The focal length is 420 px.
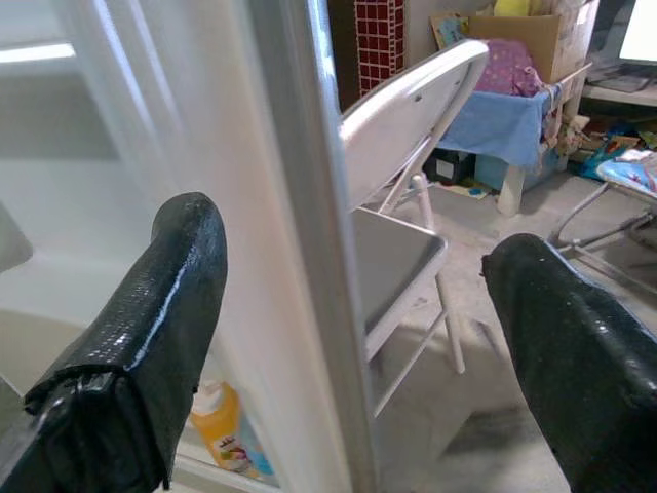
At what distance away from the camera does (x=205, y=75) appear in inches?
8.54

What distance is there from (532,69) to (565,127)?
0.324 meters

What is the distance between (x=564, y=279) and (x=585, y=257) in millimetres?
1390

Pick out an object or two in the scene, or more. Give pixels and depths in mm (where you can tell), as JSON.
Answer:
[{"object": "white folding chair", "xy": [411, 144]}, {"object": "orange bottle", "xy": [218, 423], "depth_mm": 468}]

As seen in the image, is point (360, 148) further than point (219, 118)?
Yes

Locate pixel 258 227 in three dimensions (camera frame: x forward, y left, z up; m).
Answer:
(0.274, 0.046, 0.010)

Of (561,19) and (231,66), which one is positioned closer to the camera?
(231,66)

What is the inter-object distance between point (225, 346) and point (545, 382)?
0.249m

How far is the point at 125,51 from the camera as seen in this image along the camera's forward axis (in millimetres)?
193

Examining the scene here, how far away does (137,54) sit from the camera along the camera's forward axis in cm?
19.7

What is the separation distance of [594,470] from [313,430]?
377 millimetres

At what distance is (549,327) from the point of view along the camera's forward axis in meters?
0.076

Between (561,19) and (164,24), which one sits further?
(561,19)

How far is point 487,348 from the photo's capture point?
1.033 metres

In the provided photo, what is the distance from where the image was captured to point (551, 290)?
0.252ft

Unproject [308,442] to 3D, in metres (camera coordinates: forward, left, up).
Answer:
(0.408, 0.019, -0.196)

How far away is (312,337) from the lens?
1.146ft

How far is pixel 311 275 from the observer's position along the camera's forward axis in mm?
313
